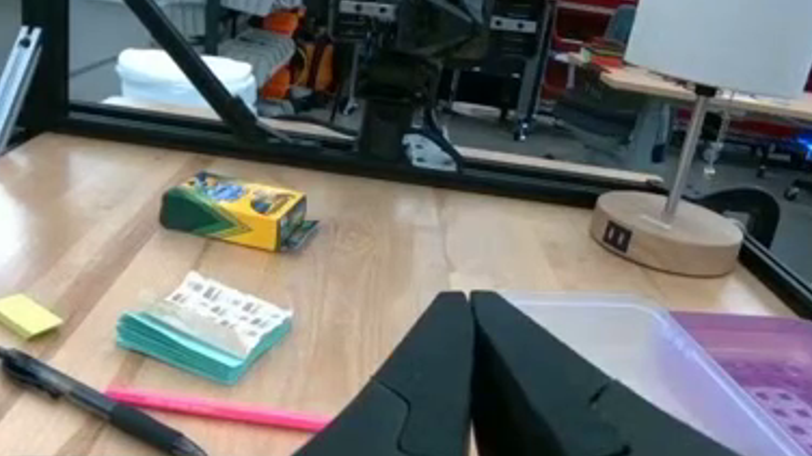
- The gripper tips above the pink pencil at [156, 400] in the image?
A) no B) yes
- B)
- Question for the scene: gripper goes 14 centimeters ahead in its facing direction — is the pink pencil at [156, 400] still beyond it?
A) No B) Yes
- B)
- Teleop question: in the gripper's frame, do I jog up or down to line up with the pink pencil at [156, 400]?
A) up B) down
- B)
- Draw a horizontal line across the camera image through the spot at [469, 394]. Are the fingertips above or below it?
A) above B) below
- A)
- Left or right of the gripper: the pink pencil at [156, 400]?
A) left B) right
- A)
